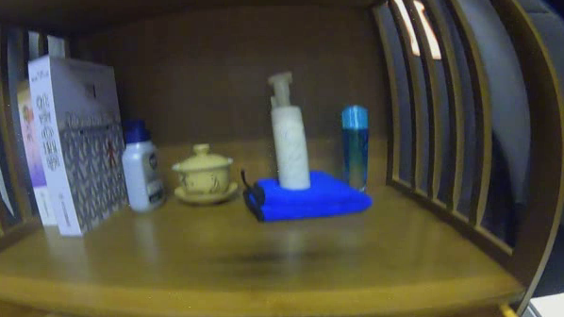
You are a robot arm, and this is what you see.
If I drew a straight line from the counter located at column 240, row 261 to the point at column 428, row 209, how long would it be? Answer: Just about 264 millimeters.
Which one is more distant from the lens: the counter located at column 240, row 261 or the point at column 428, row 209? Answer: Probably the point at column 428, row 209.
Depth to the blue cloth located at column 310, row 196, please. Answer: Somewhere near 355 millimeters.
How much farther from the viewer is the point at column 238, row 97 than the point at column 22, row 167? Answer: Close to 182 millimeters.
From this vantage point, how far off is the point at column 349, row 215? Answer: Looks like 345 millimeters.
